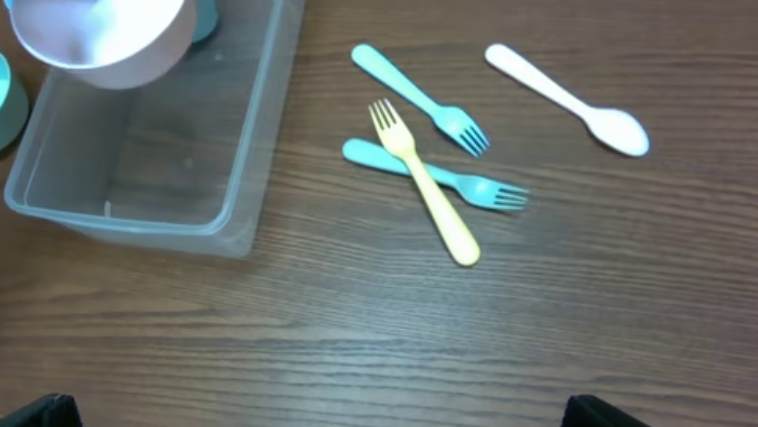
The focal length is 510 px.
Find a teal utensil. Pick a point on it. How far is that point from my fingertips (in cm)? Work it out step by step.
Where the fingertips would meet: pixel (310, 425), depth ≈ 9.5 cm
Teal utensil: pixel (449, 116), depth ≈ 43.8 cm
Forward = object depth - fingertip depth = 43.8 - 9.5 = 34.3 cm
Right of the fingertips ≈ 11.9 cm
Down from the fingertips ≈ -14.2 cm
Distance = sqrt(forward^2 + right^2 + down^2) = sqrt(34.3^2 + 11.9^2 + (-14.2)^2) = 39.0 cm
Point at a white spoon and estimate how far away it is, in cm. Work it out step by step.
Pixel: (615, 127)
Opposite edges: (486, 57), (648, 146)
Size in pixels = sqrt((648 - 486)^2 + (146 - 57)^2) = 185 px
True size ≈ 15.4 cm
Distance from the camera = focal length * true size / size in pixels = 510 * 15.4 / 185 = 42.5 cm
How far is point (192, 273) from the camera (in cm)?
44.5
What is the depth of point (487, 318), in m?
0.390
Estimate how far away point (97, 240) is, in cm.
47.1
